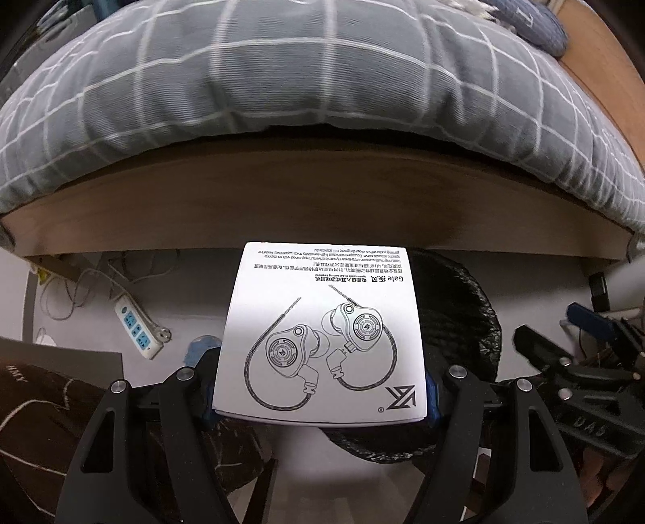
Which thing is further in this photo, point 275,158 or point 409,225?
point 409,225

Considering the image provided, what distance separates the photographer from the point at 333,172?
170 mm

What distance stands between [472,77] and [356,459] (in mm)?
647

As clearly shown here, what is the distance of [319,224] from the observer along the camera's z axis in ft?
0.818

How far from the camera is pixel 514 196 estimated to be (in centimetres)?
18.1

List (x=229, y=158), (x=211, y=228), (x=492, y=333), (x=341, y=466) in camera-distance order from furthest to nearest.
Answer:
(x=341, y=466) > (x=492, y=333) > (x=211, y=228) > (x=229, y=158)

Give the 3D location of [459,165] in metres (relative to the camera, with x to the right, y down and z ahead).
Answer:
(0.104, -0.074, 0.153)

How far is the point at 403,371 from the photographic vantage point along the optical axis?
7.2 cm

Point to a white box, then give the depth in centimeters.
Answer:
(323, 335), 8.0 centimeters

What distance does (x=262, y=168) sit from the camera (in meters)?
0.162

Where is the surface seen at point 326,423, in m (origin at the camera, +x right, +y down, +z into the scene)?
(0.002, 0.048, 0.064)

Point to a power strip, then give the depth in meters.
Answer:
(137, 327), 0.453 meters

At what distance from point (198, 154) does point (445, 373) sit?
18.0 cm

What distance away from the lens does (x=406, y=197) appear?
0.656ft

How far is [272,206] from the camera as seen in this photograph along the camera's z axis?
21.2 centimetres

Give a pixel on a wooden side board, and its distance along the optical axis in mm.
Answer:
[323,202], 209 mm

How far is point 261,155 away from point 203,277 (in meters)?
0.458

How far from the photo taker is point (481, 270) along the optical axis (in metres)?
0.576

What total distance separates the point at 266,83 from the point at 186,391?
12.0 cm

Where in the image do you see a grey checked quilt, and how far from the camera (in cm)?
(323, 81), 8.3 cm

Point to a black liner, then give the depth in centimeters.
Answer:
(464, 306), 32.1 centimeters

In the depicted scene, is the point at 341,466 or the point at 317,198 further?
the point at 341,466
